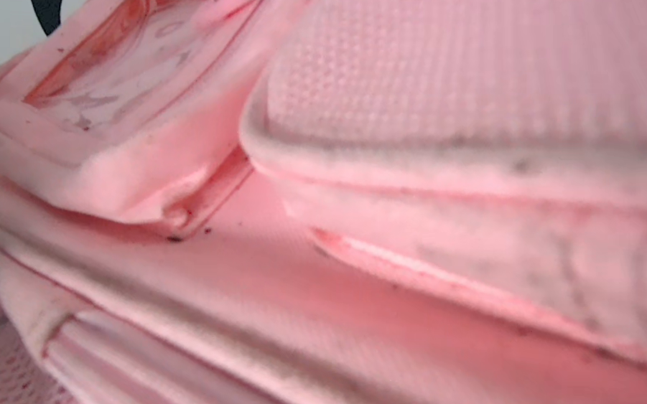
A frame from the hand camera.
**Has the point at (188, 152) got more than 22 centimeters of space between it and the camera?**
No.

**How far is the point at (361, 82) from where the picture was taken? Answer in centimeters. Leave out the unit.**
6.4

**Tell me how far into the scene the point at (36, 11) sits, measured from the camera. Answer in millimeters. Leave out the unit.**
499

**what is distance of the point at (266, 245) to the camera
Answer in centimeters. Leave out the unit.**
7.8

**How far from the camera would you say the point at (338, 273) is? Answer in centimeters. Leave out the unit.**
6.6

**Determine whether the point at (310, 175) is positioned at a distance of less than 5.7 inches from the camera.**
Yes.

